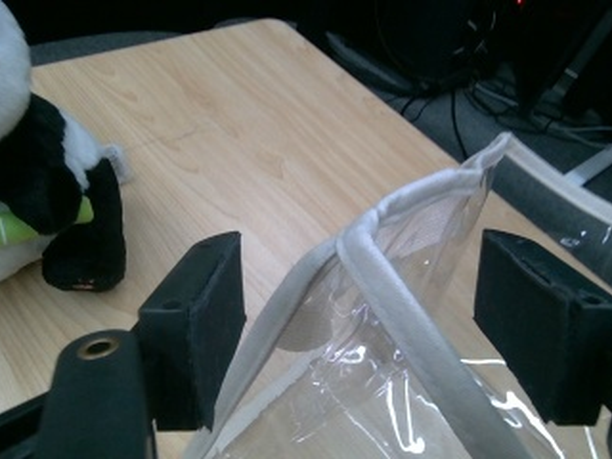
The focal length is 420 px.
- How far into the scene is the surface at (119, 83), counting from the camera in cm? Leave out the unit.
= 43.4
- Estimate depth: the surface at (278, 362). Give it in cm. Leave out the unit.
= 28.5
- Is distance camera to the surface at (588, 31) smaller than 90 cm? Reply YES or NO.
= NO.
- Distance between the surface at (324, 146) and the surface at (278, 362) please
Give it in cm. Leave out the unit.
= 23.0
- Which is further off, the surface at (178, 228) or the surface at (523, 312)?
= surface at (178, 228)
